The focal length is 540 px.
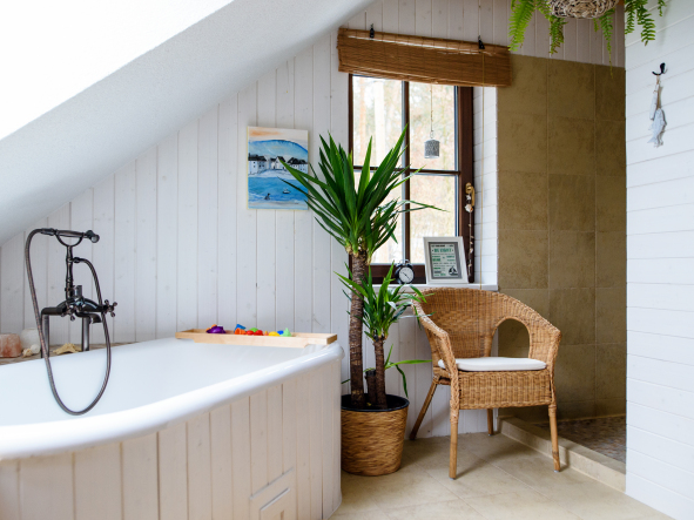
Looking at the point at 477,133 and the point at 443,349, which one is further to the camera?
the point at 477,133

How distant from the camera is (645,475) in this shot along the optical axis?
2127 mm

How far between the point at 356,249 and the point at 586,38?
211 cm

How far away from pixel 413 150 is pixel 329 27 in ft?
2.81

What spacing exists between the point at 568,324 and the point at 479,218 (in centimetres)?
83

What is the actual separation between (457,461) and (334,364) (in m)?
0.97

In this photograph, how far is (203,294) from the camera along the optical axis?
2.73 m

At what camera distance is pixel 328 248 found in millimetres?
2932

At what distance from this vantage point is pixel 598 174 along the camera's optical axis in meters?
3.32

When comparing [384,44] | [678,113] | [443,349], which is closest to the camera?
[678,113]

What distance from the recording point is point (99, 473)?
106 cm

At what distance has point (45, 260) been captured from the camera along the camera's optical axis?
2.48 meters

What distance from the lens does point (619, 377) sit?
3.33m

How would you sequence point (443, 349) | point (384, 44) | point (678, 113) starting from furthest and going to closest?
point (384, 44) > point (443, 349) > point (678, 113)

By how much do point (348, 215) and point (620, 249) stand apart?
1886mm

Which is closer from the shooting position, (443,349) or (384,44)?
(443,349)

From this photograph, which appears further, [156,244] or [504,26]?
[504,26]

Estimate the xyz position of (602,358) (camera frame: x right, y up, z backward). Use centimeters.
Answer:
(157, -60, -330)

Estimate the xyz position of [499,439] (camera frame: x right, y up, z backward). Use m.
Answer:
(0.85, -1.00, -3.00)

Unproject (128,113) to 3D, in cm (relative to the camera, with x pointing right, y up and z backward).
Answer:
(-79, 53, -196)

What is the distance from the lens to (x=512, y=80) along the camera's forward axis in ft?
10.4

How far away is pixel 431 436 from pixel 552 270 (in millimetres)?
1205

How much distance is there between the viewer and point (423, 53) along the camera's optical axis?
3.04m
